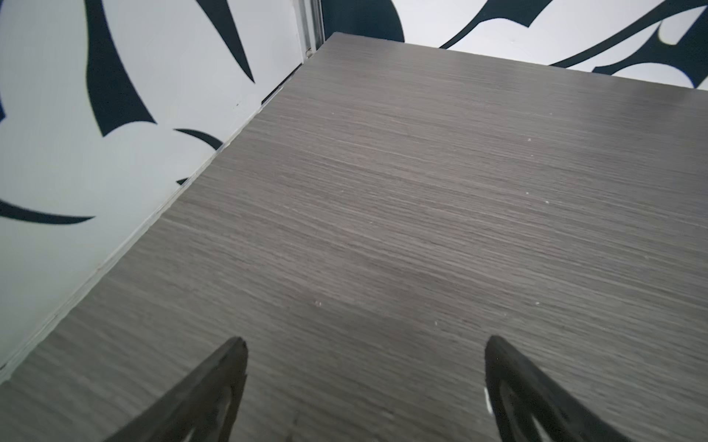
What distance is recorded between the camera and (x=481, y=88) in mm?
306

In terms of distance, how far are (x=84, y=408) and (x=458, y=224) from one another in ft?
0.78

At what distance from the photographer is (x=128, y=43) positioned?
0.20 m

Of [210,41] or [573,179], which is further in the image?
[210,41]

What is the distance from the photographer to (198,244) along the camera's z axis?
18.0 centimetres

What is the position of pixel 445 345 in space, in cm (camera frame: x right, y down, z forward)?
(5.0, 6.7, 13.8)

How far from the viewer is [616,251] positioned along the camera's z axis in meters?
0.17

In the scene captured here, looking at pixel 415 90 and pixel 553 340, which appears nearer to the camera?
pixel 553 340

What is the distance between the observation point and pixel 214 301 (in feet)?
0.51

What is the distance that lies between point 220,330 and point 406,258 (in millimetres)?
122

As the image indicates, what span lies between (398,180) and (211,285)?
158mm

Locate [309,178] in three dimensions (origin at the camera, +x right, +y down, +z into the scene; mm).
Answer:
(-40, -32, 218)

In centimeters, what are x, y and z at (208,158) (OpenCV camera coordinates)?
(-17.3, -6.5, 29.3)

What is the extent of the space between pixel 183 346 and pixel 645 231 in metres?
0.32

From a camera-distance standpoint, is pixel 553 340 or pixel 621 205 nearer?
pixel 553 340

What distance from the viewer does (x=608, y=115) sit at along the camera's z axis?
0.27 metres

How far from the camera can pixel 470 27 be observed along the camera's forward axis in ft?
1.13

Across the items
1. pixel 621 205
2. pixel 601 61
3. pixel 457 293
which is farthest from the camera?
pixel 601 61

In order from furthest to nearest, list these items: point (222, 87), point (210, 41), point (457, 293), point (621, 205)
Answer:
1. point (222, 87)
2. point (210, 41)
3. point (621, 205)
4. point (457, 293)

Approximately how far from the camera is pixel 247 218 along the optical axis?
0.633ft

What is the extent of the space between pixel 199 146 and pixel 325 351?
257 millimetres

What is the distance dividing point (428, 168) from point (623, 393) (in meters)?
0.17

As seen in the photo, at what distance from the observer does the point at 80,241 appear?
0.669 ft
